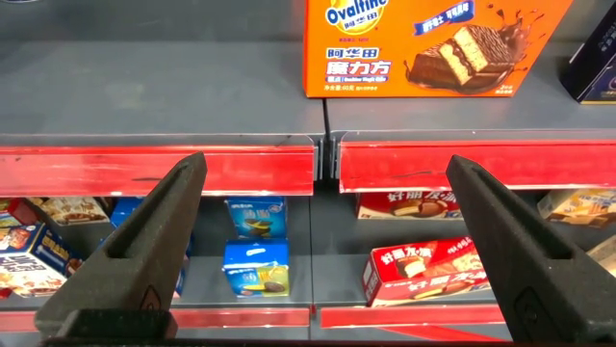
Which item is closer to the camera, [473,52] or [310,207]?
[473,52]

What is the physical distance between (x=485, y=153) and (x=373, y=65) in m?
0.105

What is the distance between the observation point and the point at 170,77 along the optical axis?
0.923 feet

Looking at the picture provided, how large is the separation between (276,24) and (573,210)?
668mm

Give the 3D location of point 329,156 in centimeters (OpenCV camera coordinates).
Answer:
(1.7, -1.2, 23.8)

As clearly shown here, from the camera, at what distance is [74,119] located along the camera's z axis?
244mm

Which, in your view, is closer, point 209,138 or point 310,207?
point 209,138

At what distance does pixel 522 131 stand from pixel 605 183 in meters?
0.080

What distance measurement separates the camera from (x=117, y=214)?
57.1cm

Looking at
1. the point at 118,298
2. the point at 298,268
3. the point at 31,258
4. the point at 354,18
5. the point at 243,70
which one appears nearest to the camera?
the point at 118,298

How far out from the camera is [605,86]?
0.800 feet

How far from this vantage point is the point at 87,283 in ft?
0.233

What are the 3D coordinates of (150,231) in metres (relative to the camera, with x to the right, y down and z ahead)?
(-0.043, 0.016, 0.086)

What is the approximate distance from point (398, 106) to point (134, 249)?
219 mm

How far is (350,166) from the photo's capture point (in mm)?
234

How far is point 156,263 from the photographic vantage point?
0.083 meters

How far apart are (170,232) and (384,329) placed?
1.925 feet

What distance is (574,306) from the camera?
6.5 centimetres

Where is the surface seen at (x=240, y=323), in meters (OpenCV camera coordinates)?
(-0.120, 0.271, 0.563)

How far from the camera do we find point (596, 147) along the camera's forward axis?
0.751 feet

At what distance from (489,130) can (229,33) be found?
0.266m

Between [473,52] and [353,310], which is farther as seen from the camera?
[353,310]

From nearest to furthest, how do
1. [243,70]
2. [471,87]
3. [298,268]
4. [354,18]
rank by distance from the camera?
[354,18] → [471,87] → [243,70] → [298,268]
